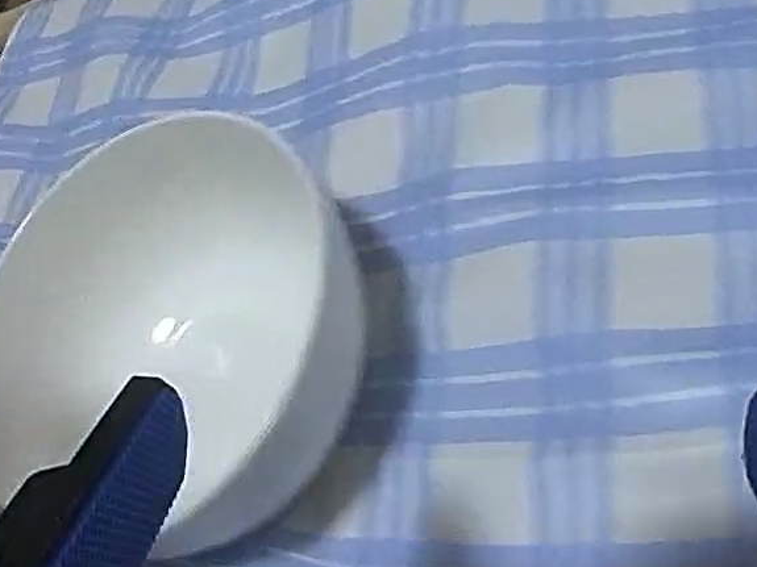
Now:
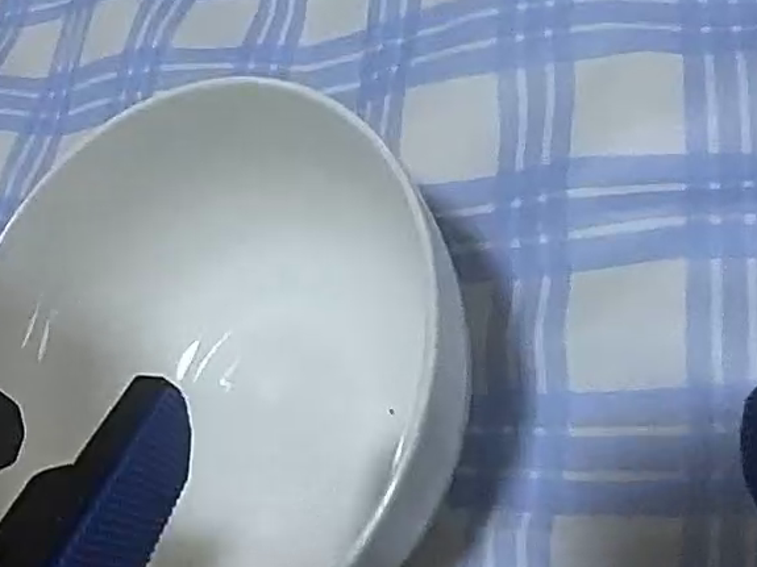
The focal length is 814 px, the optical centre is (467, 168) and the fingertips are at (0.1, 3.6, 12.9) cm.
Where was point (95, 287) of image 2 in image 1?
[87, 295]
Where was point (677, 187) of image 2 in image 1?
[547, 187]
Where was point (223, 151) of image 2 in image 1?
[184, 171]
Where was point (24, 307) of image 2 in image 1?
[26, 314]
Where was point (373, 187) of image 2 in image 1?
[300, 202]
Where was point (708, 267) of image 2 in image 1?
[575, 247]
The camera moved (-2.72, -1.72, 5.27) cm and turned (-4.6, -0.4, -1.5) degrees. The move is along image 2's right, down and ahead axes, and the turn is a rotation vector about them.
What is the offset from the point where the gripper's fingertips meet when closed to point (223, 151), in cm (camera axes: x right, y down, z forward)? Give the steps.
In image 1: (184, 171)
Lens distortion: small
With the camera's turn undone = (184, 171) rotated by (4.6, 0.4, 1.5) degrees = (190, 98)
Disparity in y = 98 - 151 = -53 px
Pixels from centre = 98 - 168 = -70 px
Depth = (focal length * move down - pixels from centre * move ahead) / disparity = (814 * (-1.72) - (-70) * 5.27) / (-53) = (-1400.08 - (-368.9)) / (-53) = -1031.18 / (-53) = 19.5 cm
Right of the camera ≈ -6.0 cm
Down from the camera ≈ -0.4 cm
Offset = (right, down, depth) - fingertips = (-6.0, -0.4, 19.5) - (0.1, 3.6, 12.9) = (-6.1, -4.0, 6.6) cm
Between the fingers? no
